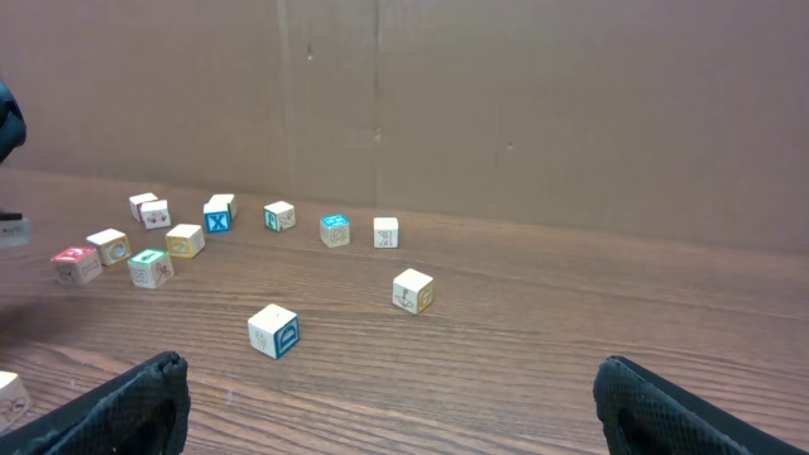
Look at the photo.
Operator: Could you tell me the width of the block near column 273, row 329?
Robot: Roughly 1.7 inches.
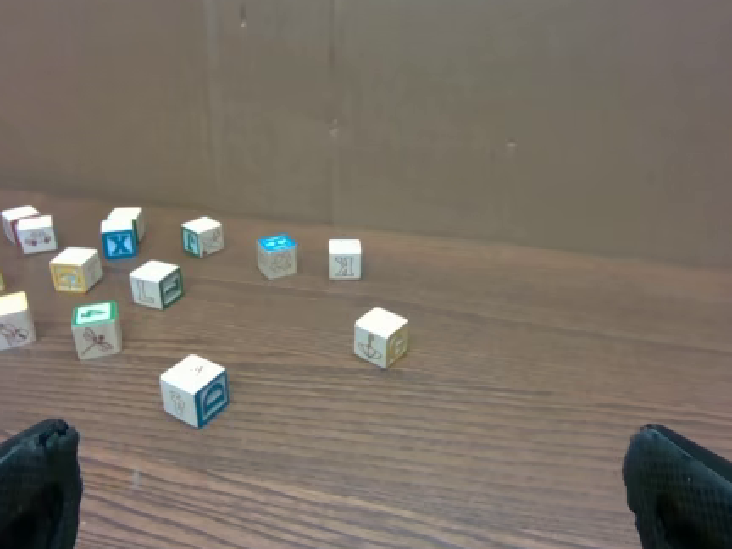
Operator: Could you tell me the width of the white cube near column 378, row 327?
Robot: Roughly 1.5 inches.
